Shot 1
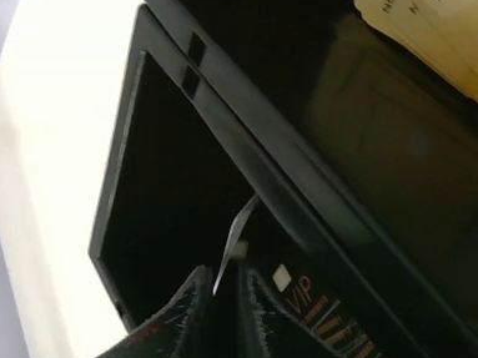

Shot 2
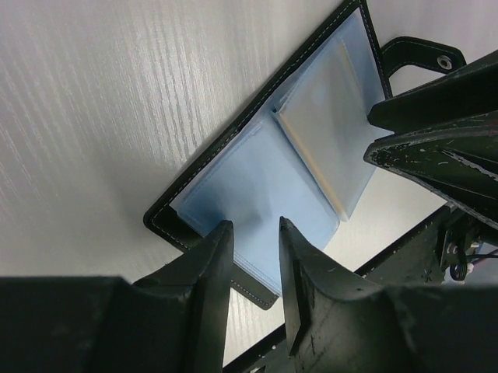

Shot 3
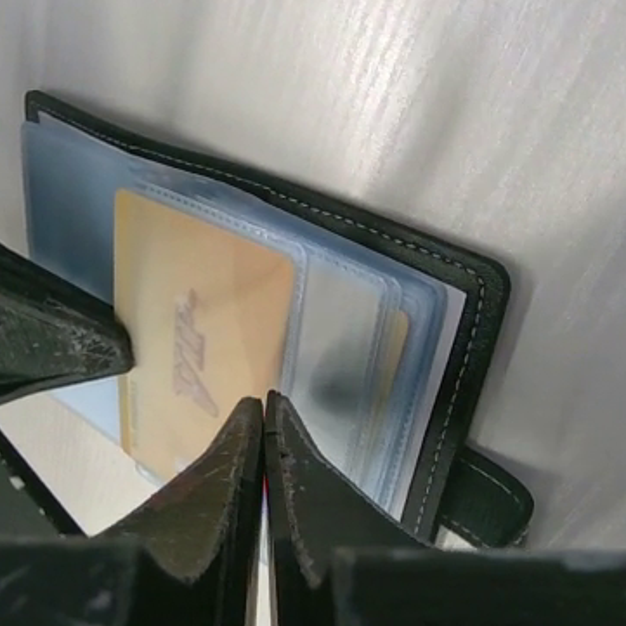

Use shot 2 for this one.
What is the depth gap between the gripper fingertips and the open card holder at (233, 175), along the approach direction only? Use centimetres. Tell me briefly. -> 1.4 cm in the pointing direction.
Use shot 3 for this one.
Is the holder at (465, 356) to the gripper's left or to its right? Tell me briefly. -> Right, no doubt.
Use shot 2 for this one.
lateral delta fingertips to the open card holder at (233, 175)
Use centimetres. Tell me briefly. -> Looks like 1.0 cm to the left.
